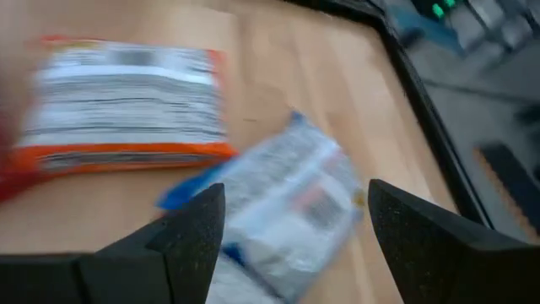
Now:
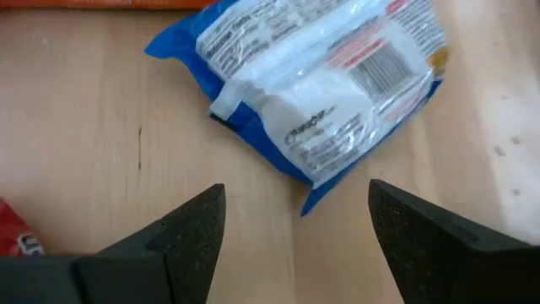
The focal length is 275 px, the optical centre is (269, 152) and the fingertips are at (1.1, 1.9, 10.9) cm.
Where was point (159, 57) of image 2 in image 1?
[164, 209]
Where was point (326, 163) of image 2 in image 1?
[293, 284]
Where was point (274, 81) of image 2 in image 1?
[254, 227]
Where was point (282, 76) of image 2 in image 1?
[259, 223]
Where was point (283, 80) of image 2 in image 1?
[260, 226]
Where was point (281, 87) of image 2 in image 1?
[259, 232]
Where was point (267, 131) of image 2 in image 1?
[252, 263]
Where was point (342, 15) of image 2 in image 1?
[297, 175]
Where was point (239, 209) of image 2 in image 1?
out of view
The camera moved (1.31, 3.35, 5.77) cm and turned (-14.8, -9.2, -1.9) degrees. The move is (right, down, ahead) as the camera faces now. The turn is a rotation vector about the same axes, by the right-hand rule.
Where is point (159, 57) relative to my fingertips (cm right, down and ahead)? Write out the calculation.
In image 1: (164, 209)
Lens distortion: small
Without the rotation = (164, 209) rotated by (14.8, 9.2, 1.9) degrees = (213, 134)
Shift in y = 134 - 57 = 77 px
Pixels from centre = 134 - 152 = -18 px
Depth = (focal length * move down - pixels from centre * move ahead) / shift = (275 * 3.35 - (-18) * 5.77) / 77 = (921.25 - (-103.86)) / 77 = 1025.11 / 77 = 13.3 cm
Right of the camera = (x - centre x) * depth / focal length = (159 - 269) * 13.3 / 275 = -5.3 cm
Down from the camera = (y - centre y) * depth / focal length = (57 - 152) * 13.3 / 275 = -4.6 cm
Offset = (right, down, depth) - fingertips = (-5.3, -4.6, 13.3) - (1.1, 1.9, 10.9) = (-6.4, -6.5, 2.4) cm
If I closed now, would that point be between the fingertips? no
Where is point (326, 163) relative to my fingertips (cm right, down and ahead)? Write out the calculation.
In image 1: (293, 284)
Lens distortion: small
Without the rotation = (293, 284) rotated by (14.8, 9.2, 1.9) degrees = (332, 208)
Shift in y = 208 - 163 = 45 px
Pixels from centre = 208 - 152 = 56 px
Depth = (focal length * move down - pixels from centre * move ahead) / shift = (275 * 3.35 - 56 * 5.77) / 45 = (921.25 - 323.12) / 45 = 598.13 / 45 = 13.3 cm
Right of the camera = (x - centre x) * depth / focal length = (326 - 269) * 13.3 / 275 = 2.8 cm
Down from the camera = (y - centre y) * depth / focal length = (163 - 152) * 13.3 / 275 = 0.5 cm
Offset = (right, down, depth) - fingertips = (2.8, 0.5, 13.3) - (1.1, 1.9, 10.9) = (1.7, -1.4, 2.4) cm
If I closed now, would that point be between the fingertips? no
